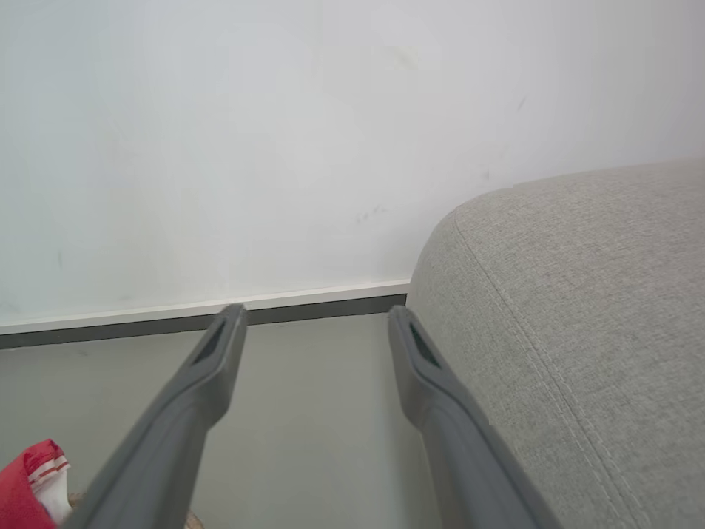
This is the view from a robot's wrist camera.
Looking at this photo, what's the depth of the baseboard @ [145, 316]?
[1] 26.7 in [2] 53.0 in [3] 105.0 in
1
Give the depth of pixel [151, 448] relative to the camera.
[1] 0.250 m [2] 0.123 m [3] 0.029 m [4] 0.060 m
4
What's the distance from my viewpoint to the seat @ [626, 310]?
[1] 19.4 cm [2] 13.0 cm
1
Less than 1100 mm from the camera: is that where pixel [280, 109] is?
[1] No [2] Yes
2
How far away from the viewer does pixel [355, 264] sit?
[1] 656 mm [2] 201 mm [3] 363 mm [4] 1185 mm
1
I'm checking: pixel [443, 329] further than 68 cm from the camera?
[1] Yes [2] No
2
